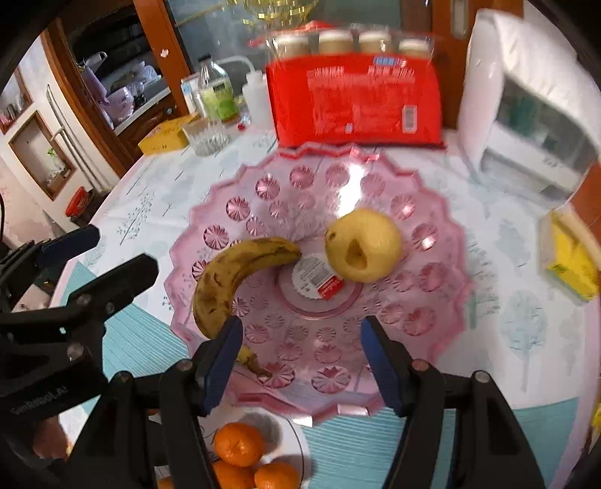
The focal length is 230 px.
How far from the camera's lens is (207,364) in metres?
0.074

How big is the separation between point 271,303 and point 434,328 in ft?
0.516

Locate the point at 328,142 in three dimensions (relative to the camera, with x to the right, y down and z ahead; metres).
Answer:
(0.042, -0.183, 0.327)

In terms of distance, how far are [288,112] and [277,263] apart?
24.0 centimetres

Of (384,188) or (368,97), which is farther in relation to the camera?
(368,97)

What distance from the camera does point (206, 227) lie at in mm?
234

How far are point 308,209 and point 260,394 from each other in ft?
0.683

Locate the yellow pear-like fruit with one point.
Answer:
[366, 249]

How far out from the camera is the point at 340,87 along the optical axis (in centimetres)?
26.4

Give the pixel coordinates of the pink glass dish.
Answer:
(431, 210)

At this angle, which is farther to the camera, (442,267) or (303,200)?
(303,200)

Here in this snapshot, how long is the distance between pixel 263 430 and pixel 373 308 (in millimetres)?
162

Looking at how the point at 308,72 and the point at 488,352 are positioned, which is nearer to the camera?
the point at 488,352

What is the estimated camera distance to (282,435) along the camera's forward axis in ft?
0.557

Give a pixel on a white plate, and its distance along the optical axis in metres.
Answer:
(296, 447), 0.161 metres

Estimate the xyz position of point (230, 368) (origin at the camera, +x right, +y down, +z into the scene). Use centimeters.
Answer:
(-3.2, 4.8, 9.0)

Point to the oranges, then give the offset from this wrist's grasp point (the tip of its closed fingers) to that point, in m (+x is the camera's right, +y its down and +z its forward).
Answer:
(238, 443), offset (-0.054, 0.118, 0.011)

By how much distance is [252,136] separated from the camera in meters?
0.421

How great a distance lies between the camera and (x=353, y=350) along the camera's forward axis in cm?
17.7

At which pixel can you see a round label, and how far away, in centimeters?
(315, 276), 24.2 centimeters

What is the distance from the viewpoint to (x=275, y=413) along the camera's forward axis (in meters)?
0.127

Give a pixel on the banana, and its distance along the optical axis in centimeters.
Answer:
[233,274], 20.1 centimeters

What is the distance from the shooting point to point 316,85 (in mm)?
266
